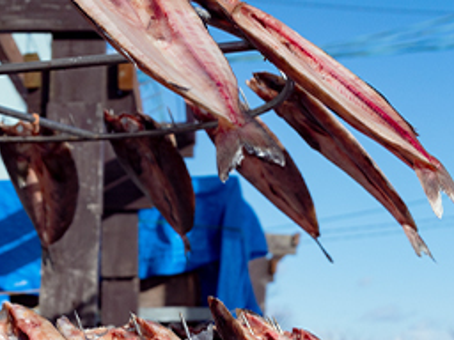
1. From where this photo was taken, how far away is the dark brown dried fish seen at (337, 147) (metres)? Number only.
1.20
